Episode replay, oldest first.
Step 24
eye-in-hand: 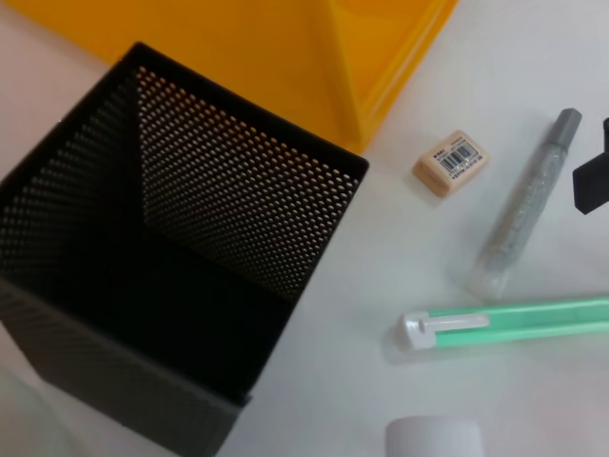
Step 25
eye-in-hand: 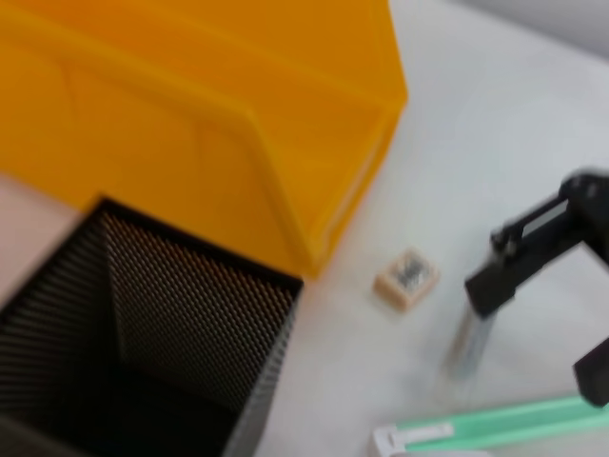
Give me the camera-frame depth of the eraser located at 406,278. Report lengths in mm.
311
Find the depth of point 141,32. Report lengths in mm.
375
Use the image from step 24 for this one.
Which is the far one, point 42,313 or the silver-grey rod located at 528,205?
silver-grey rod located at 528,205
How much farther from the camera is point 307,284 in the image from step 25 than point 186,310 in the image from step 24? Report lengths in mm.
79
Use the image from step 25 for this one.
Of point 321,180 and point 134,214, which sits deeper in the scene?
point 321,180
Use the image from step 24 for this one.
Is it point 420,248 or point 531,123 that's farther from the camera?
point 531,123
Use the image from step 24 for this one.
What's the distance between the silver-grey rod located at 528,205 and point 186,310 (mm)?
174
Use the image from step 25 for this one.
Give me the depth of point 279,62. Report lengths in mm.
344
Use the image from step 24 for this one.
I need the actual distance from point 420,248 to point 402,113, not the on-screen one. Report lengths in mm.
82
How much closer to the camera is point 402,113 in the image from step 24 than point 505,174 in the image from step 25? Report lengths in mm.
85
